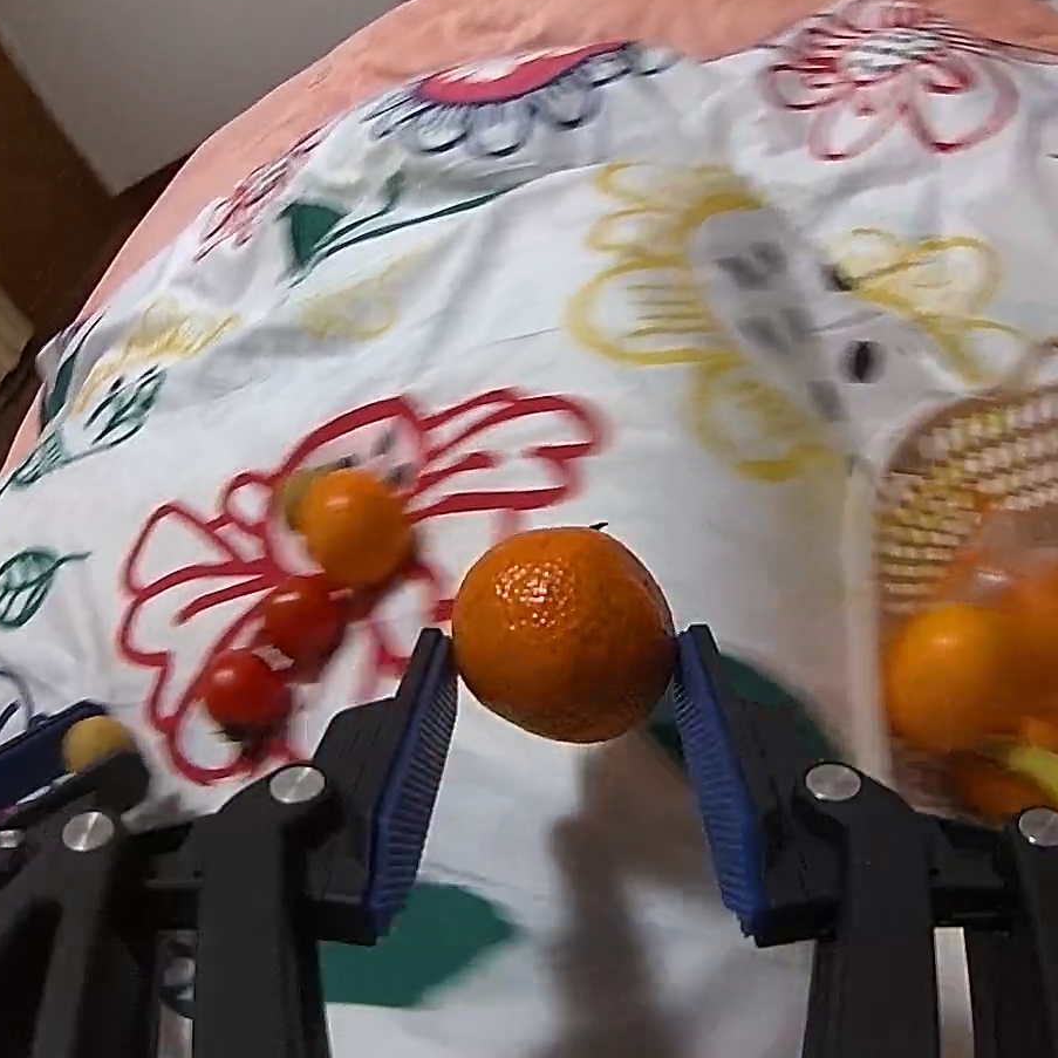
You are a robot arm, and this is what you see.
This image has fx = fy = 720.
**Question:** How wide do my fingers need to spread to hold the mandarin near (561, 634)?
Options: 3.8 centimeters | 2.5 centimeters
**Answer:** 3.8 centimeters

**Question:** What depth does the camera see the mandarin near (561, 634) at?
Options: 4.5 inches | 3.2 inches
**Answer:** 4.5 inches

